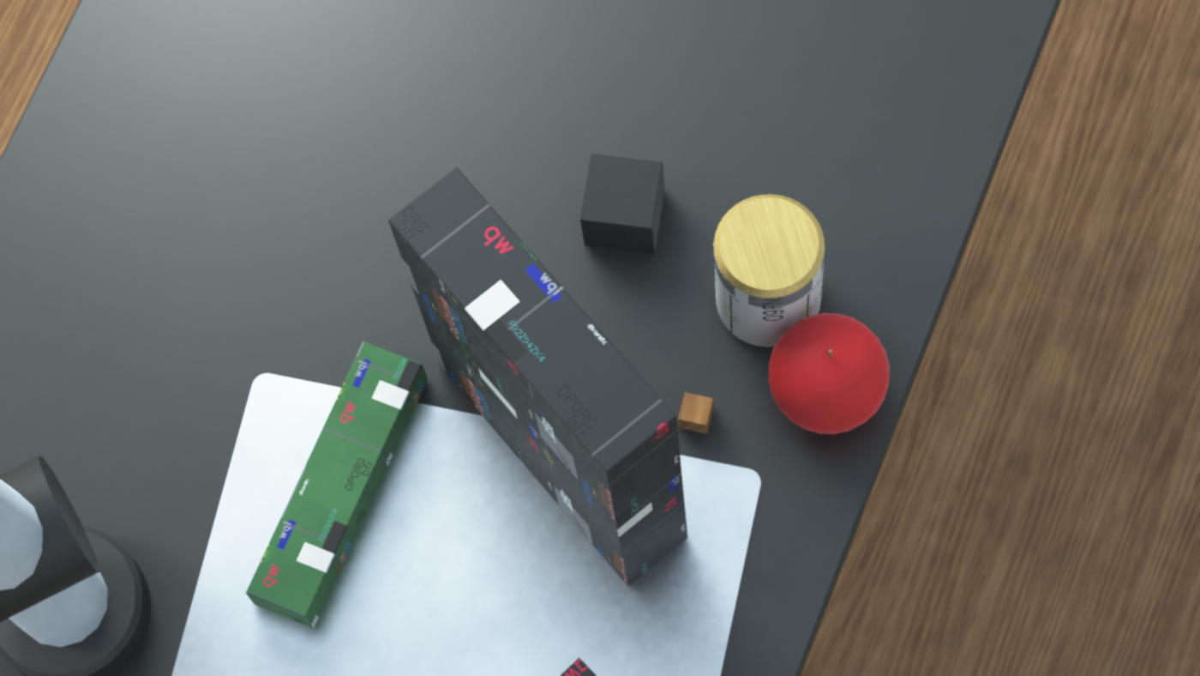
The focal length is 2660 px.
Prompt: Give the depth of the cube located at (622,203) relative to the camera. Answer in a sentence.
Response: Looking through the camera, the cube located at (622,203) is about 1.86 metres away.

Prompt: i need the depth for the spot at pixel (932,361)
Answer in a sentence.
Response: The estimated depth of the spot at pixel (932,361) from the camera is 2.67 metres.

Prompt: What distance separates the box located at (544,376) from the block located at (695,413)? Answer in a sentence.
Response: The estimated distance from the block located at (695,413) to the box located at (544,376) is 0.28 metres.

